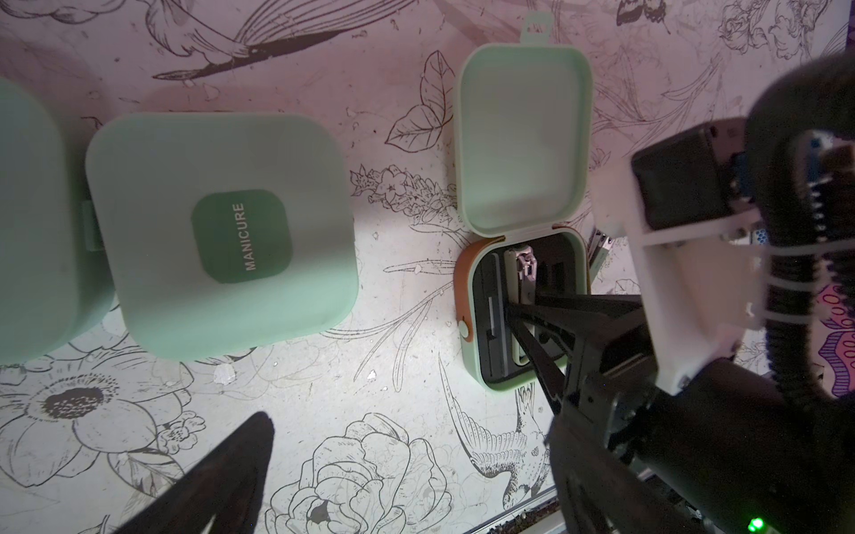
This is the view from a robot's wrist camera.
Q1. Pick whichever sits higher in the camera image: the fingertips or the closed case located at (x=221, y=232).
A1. the closed case located at (x=221, y=232)

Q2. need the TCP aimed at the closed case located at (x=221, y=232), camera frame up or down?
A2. up

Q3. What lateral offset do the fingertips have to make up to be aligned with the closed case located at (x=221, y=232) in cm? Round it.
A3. 9 cm to the left

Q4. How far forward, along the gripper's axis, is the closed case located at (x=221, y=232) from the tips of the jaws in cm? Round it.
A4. 7 cm

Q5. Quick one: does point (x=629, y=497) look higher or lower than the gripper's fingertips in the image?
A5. lower

